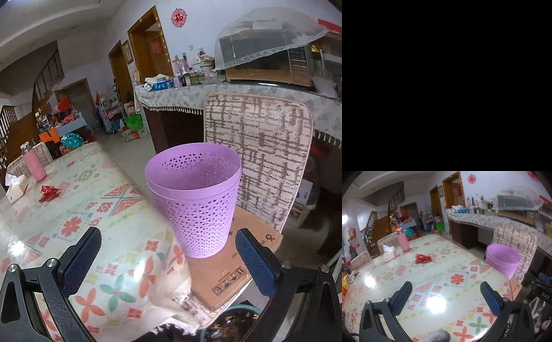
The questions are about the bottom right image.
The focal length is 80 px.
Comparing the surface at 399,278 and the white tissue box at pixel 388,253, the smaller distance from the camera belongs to the surface at 399,278.
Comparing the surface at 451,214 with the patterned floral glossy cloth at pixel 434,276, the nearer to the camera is the patterned floral glossy cloth at pixel 434,276.
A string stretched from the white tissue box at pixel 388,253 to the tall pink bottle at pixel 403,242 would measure 144 millimeters.
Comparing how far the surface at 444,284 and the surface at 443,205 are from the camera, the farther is the surface at 443,205.
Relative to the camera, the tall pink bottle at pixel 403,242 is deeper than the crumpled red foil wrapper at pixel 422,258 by 130 millimeters.
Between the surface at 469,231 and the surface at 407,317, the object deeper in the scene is the surface at 469,231.
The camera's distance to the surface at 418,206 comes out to 3917 millimeters.
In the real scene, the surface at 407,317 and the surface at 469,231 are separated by 1786 millimeters, point to point.
